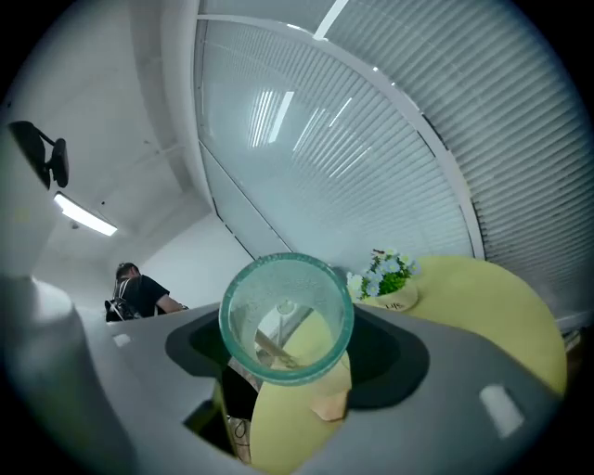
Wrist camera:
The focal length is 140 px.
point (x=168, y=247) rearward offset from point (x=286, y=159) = 72.0 inches
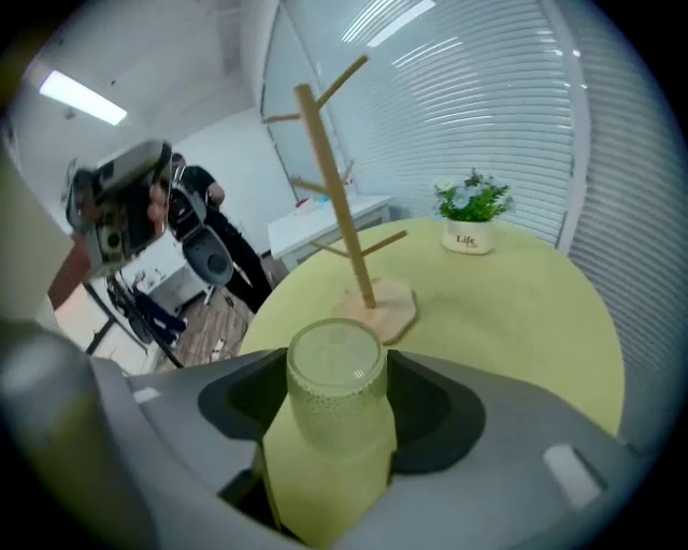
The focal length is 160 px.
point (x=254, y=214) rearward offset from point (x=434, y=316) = 93.5 inches
